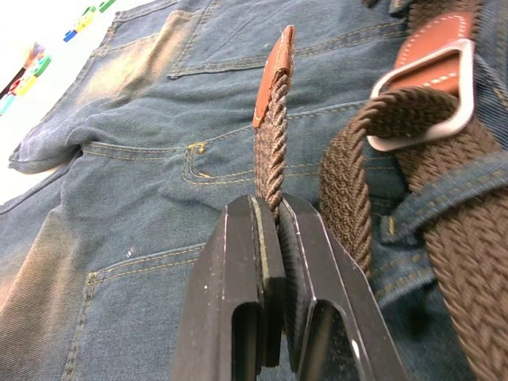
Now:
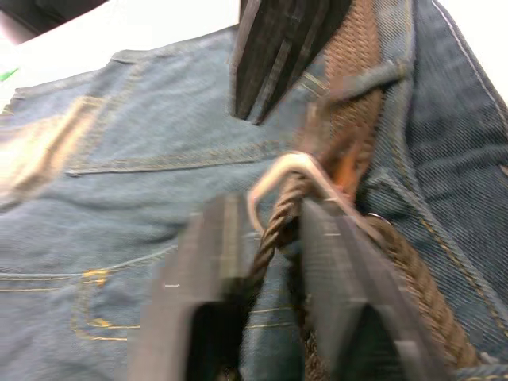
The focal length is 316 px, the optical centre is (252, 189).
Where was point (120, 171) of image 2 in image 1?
[212, 72]
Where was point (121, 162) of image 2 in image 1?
[213, 64]
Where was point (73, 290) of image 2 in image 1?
[180, 157]
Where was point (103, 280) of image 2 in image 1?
[203, 149]
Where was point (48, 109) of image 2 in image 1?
[146, 29]
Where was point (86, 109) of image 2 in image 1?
[179, 22]
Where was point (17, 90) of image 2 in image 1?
[116, 13]
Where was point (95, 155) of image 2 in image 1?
[190, 60]
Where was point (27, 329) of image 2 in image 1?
[147, 183]
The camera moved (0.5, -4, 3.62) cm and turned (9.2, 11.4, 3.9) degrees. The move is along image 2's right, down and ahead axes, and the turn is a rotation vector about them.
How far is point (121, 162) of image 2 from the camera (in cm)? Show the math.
Match in image 1: (213, 64)
Lens distortion: small
Without the rotation = (213, 64) rotated by (-9.2, -11.4, -3.9) degrees = (143, 120)
Parallax in y = 120 − 162 = -42 px
Pixels from centre = 120 − 189 = -69 px
Depth = (focal length × move down − pixels from centre × move ahead) ÷ parallax = (316 × (-4) − (-69) × 3.62) ÷ (-42) = (-1264 − (-249.78)) ÷ (-42) = -1014.22 ÷ (-42) = 24.1 cm
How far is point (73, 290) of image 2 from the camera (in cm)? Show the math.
Match in image 1: (180, 157)
Lens distortion: small
Without the rotation = (180, 157) rotated by (-9.2, -11.4, -3.9) degrees = (109, 215)
Parallax in y = 215 − 290 = -75 px
Pixels from centre = 215 − 189 = 26 px
Depth = (focal length × move down − pixels from centre × move ahead) ÷ parallax = (316 × (-4) − 26 × 3.62) ÷ (-75) = (-1264 − 94.12) ÷ (-75) = -1358.12 ÷ (-75) = 18.1 cm
